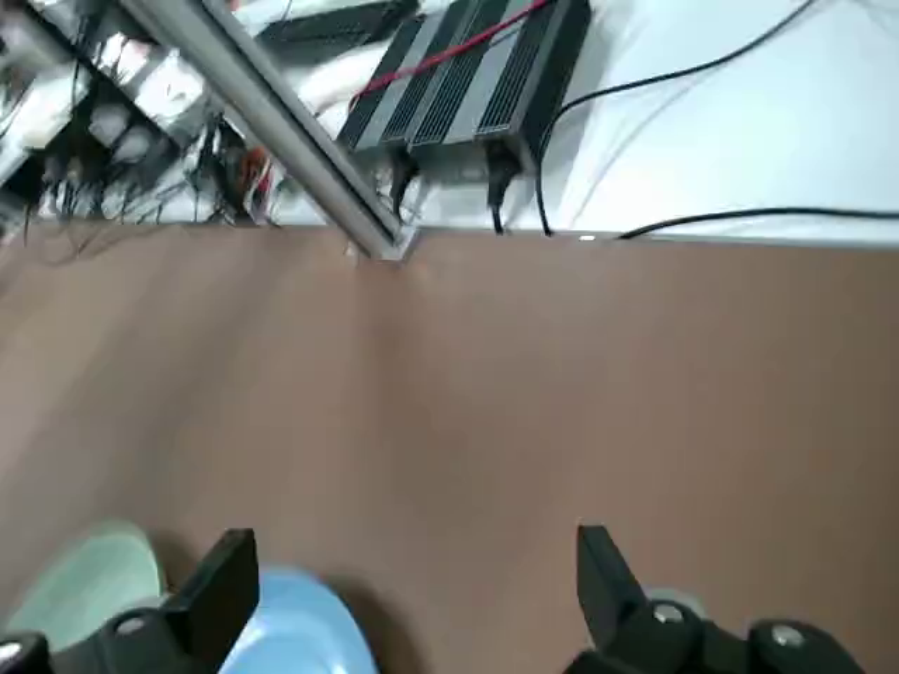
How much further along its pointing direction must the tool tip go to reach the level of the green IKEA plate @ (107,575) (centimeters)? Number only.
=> 28.1
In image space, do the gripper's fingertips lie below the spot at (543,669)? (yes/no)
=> no
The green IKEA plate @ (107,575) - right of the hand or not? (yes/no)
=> no
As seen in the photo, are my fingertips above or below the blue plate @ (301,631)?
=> above
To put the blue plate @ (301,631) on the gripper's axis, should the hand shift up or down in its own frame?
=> down
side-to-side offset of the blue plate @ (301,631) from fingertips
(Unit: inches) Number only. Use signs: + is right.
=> -3.5
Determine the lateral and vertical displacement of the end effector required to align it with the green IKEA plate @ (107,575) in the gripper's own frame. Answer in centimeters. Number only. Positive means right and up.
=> -28.4, -17.9
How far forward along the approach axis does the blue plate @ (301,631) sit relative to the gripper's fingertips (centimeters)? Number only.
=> 17.4
